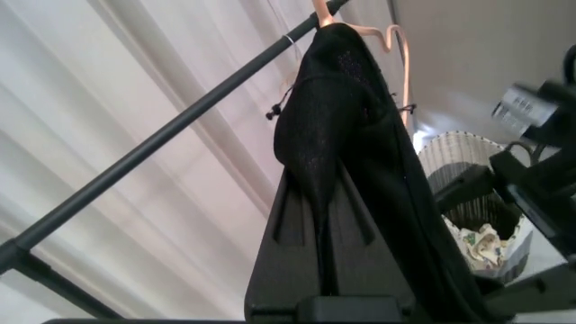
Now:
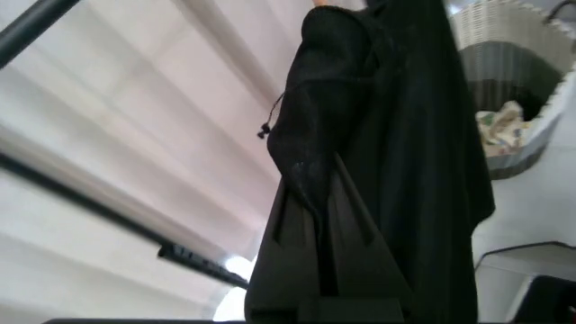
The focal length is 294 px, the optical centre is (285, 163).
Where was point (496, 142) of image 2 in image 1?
[481, 259]
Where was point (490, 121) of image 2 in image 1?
[473, 241]
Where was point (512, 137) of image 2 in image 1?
[494, 255]
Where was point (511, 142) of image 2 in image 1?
[494, 260]
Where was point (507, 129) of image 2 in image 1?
[488, 247]
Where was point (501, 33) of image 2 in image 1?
[470, 157]
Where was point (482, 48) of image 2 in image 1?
[457, 167]
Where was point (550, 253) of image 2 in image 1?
out of view
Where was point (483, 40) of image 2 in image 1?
[457, 160]
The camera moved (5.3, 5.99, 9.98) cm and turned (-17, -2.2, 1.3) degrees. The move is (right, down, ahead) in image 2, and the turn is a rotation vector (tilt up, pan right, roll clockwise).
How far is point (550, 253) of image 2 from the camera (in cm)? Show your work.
Match in image 1: out of view, so can't triangulate
Depth by eye: about 65.3 cm
